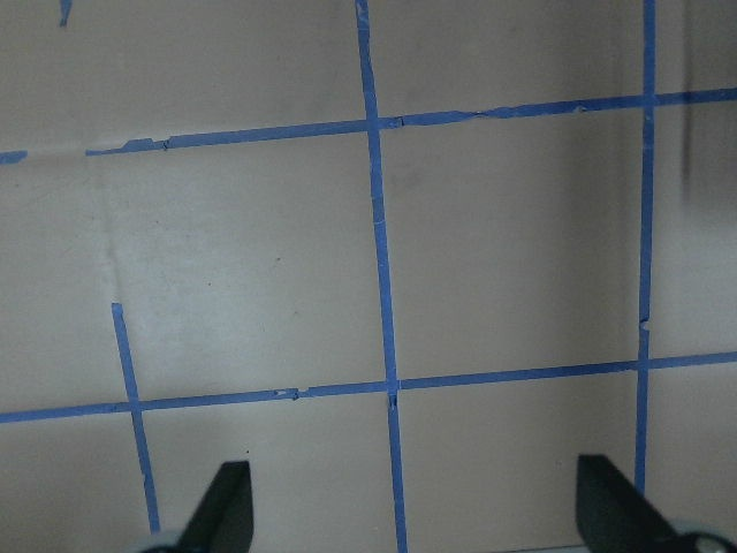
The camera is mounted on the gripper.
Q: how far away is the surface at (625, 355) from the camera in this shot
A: Roughly 50 centimetres.
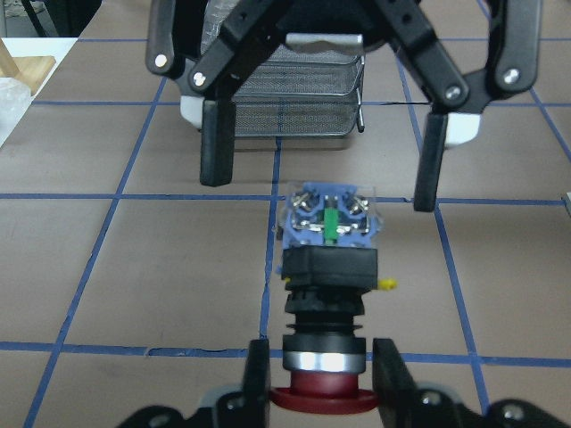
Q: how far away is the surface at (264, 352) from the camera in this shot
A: Roughly 15 centimetres.
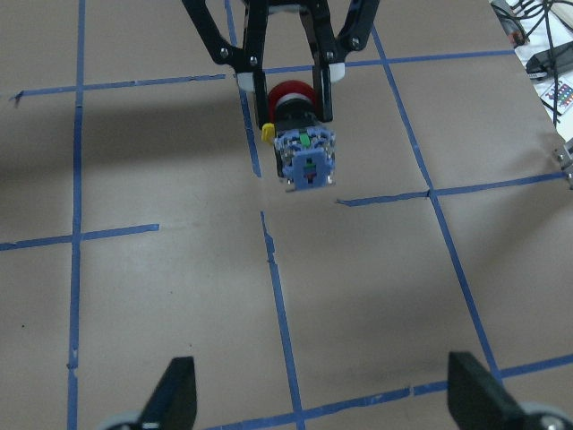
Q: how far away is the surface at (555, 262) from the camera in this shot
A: Roughly 56 centimetres.
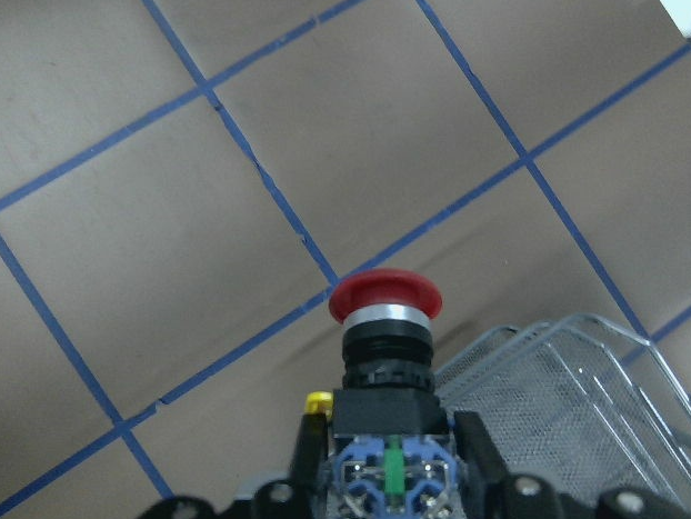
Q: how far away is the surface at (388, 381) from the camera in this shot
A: Roughly 15 centimetres.
